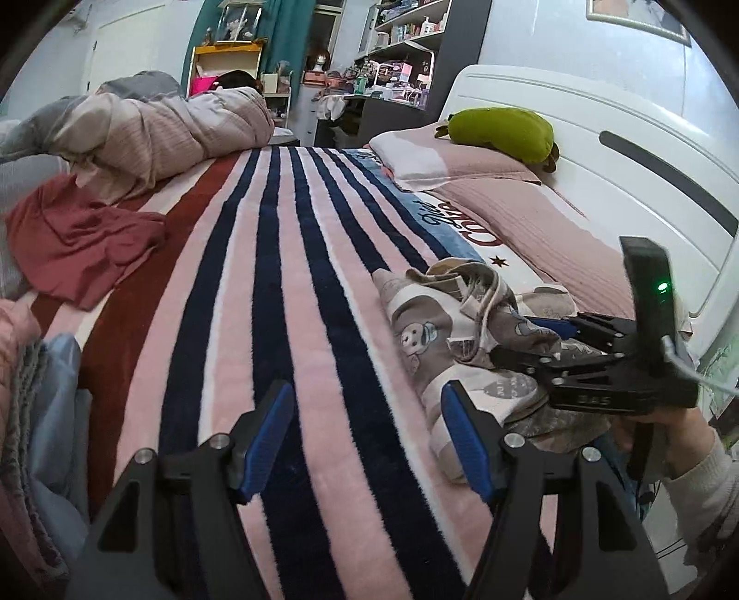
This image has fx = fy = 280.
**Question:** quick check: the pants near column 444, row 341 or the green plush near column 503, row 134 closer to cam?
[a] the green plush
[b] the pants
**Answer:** [b] the pants

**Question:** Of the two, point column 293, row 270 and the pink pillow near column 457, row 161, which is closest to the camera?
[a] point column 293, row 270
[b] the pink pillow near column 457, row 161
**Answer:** [a] point column 293, row 270

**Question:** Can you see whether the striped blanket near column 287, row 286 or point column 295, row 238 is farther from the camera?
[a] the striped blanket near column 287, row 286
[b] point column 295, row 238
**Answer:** [b] point column 295, row 238

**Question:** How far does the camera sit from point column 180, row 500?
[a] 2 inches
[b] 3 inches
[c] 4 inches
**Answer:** [c] 4 inches

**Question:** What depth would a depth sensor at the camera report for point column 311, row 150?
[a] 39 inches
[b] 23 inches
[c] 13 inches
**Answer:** [a] 39 inches

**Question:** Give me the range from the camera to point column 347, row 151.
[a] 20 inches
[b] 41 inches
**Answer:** [b] 41 inches

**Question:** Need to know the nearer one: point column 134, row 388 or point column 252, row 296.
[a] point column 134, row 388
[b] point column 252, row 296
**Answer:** [a] point column 134, row 388

